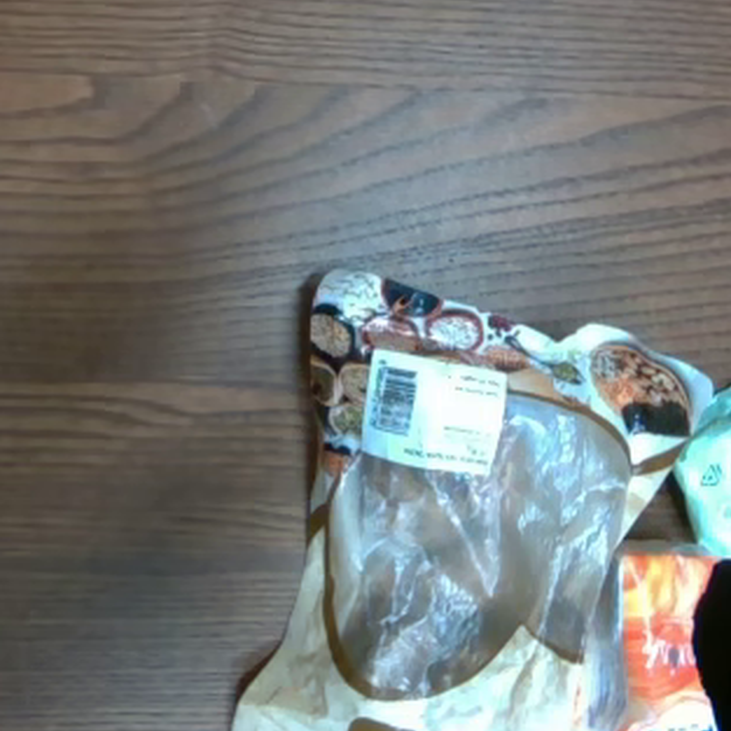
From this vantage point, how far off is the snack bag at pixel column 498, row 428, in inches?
10.6 inches
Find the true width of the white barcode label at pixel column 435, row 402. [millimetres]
48 millimetres
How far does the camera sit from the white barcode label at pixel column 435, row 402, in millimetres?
270 millimetres
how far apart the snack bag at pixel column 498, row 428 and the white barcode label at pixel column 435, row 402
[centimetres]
2.4 centimetres
